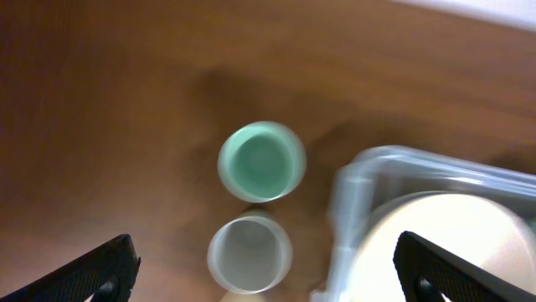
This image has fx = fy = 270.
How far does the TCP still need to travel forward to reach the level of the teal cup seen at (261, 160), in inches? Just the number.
9.4
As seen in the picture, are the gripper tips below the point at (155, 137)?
yes
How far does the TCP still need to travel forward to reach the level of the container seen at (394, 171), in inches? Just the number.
9.1
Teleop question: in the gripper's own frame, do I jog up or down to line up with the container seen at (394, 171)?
down
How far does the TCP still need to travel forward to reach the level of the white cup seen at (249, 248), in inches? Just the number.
7.5
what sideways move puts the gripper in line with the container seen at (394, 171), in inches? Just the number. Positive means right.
+6.3
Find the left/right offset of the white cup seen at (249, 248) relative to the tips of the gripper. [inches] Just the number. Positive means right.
-1.0
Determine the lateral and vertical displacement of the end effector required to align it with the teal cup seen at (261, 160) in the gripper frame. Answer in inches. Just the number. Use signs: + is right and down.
[-0.4, +3.6]
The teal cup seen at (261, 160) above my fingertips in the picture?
yes
